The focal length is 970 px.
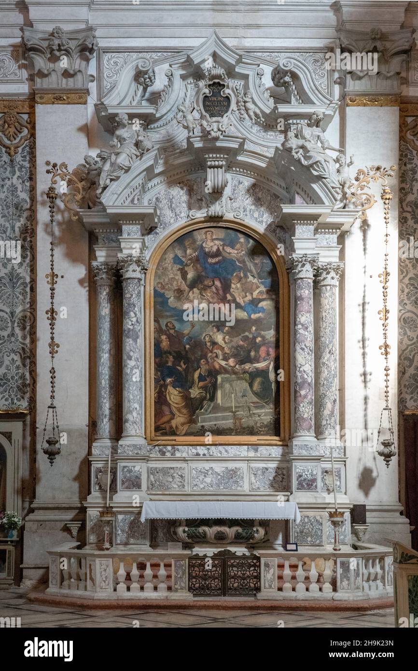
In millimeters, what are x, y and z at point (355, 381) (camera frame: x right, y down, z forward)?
(2077, 653, 13695)

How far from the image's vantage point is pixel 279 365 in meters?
13.7

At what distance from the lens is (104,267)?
44.3 ft

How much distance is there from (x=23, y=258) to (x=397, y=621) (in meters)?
8.15

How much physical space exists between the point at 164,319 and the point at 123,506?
2.70 m

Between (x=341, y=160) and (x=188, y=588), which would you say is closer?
(x=188, y=588)

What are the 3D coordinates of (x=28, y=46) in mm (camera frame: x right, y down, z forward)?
(-2586, -4151, 13859)

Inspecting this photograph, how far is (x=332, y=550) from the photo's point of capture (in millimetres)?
11977

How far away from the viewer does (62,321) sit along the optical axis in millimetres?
13742

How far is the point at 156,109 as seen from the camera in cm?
1359

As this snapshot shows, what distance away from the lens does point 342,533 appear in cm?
1303

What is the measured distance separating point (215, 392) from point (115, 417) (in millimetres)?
1450

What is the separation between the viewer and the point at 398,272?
551 inches

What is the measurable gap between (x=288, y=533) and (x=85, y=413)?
329 cm

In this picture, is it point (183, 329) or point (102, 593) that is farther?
point (183, 329)

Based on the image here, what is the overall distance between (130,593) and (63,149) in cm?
635

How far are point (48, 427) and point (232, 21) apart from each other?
21.3 feet

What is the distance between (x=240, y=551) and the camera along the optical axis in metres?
11.5

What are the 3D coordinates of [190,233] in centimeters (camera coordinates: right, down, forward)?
(-27, -147, 1391)

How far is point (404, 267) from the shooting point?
14.1 metres

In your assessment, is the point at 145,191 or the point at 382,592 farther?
the point at 145,191
